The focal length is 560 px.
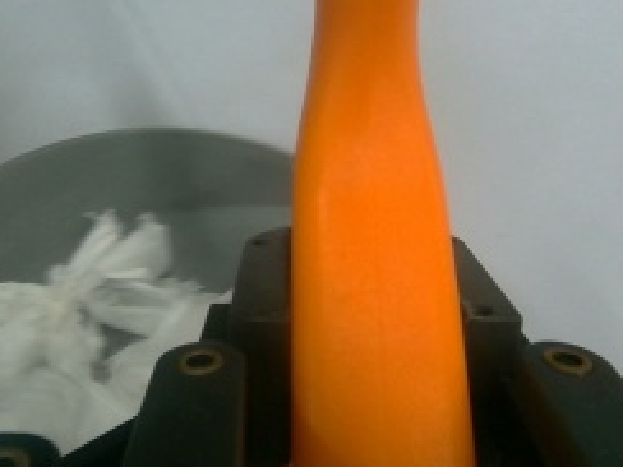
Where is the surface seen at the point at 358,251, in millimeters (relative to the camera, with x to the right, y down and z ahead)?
(7, 3, 79)

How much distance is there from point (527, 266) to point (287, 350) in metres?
0.148

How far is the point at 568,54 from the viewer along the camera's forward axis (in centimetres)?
24.6

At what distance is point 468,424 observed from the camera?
72mm

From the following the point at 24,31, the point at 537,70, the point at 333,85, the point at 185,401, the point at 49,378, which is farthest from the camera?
the point at 24,31

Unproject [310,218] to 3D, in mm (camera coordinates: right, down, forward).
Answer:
(0, -2, 83)

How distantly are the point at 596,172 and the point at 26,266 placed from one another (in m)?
0.216

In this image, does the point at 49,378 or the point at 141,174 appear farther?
the point at 141,174

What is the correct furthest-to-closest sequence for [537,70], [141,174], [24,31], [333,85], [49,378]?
1. [24,31]
2. [537,70]
3. [141,174]
4. [49,378]
5. [333,85]

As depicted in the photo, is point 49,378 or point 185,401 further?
point 49,378

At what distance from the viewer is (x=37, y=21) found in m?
0.269

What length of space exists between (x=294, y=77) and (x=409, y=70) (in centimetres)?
16.2

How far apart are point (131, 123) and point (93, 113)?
19mm

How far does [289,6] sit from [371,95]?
20.0 centimetres

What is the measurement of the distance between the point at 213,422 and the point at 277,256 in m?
0.040

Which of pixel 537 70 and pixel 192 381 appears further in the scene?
pixel 537 70

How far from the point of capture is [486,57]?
9.75 inches

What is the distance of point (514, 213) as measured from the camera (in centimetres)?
21.2

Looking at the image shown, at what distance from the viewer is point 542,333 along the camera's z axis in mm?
190

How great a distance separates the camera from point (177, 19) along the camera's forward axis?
26.7cm

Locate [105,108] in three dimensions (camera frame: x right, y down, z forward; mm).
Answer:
(-90, -55, 243)

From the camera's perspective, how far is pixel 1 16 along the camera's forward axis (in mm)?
270

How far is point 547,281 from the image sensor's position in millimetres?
199
